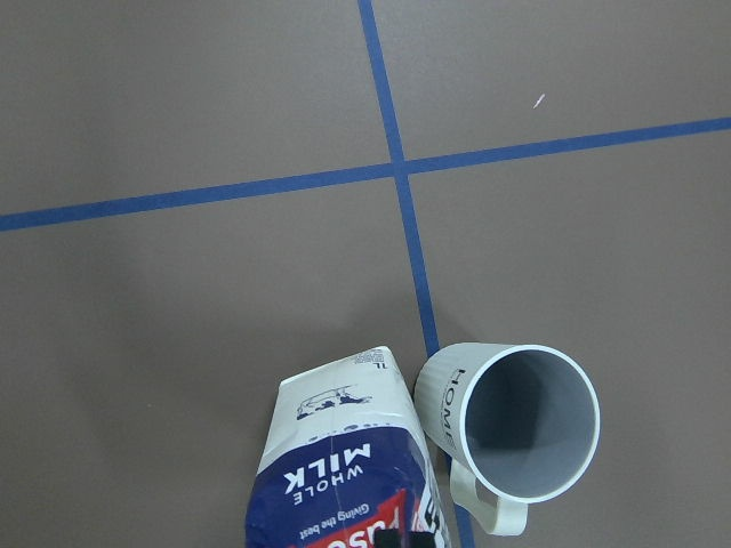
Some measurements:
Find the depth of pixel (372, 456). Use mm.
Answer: 205 mm.
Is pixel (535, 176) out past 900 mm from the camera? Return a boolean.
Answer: False
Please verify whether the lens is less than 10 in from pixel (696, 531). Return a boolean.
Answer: False
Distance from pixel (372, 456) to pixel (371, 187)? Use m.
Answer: 0.212 m.
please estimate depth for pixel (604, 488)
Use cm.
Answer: 38.8 cm.
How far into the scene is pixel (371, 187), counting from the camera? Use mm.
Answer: 372 mm.
